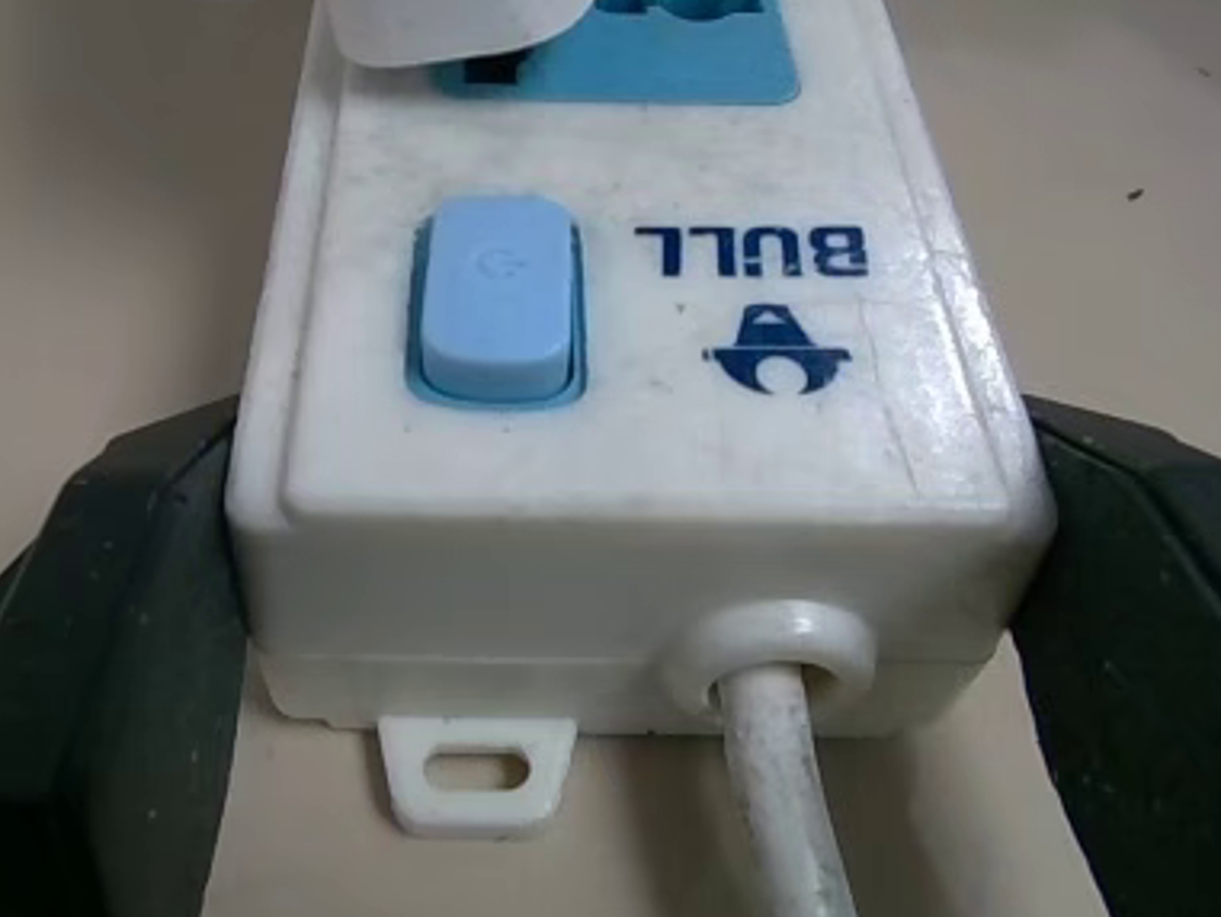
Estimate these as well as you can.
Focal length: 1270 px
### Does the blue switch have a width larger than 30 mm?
no

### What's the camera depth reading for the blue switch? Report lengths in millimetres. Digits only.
91

